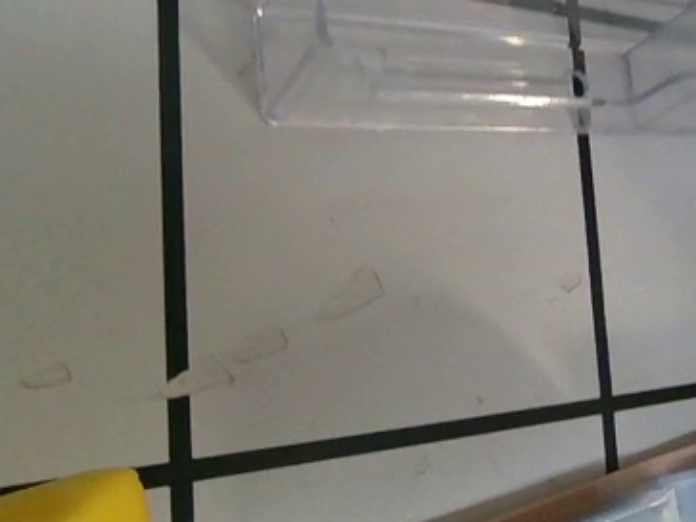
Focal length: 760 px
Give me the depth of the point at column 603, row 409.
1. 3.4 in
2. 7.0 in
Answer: 2.
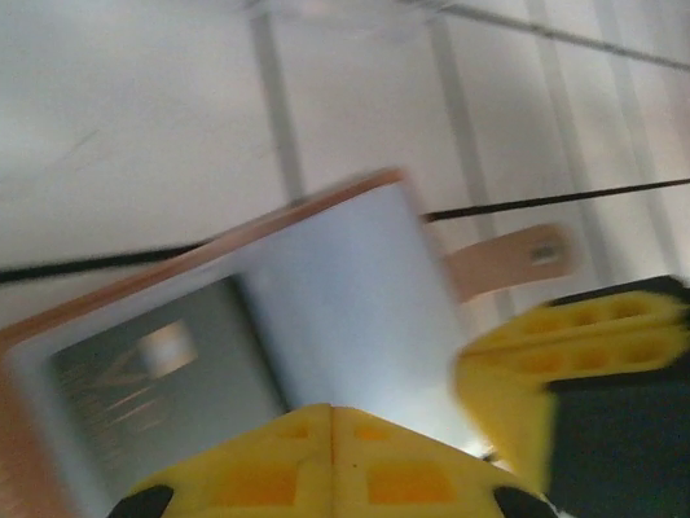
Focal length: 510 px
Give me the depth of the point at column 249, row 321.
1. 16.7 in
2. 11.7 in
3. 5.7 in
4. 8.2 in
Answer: 3.
